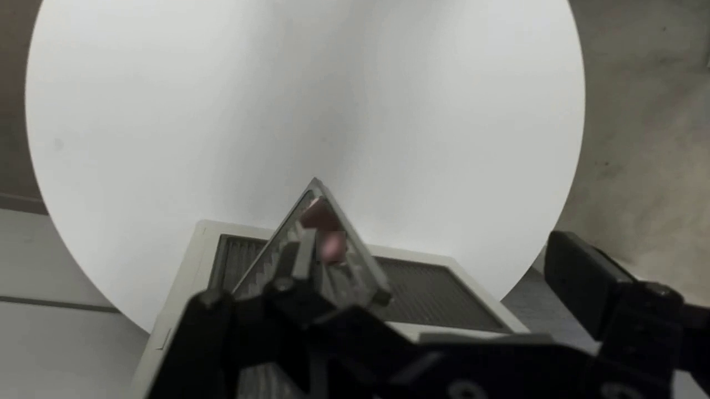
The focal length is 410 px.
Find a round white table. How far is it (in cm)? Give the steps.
Position in the image: (305, 111)
Opposite edges: (34, 165), (576, 165)
Apparent span = 576 - 34 = 542 px
Actual span ≈ 91.4 cm
Depth = focal length * actual span / apparent span = 410 * 91.4 / 542 = 69.1 cm
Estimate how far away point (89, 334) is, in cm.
81.6
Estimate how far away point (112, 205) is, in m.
0.634
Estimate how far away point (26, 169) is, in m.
1.343
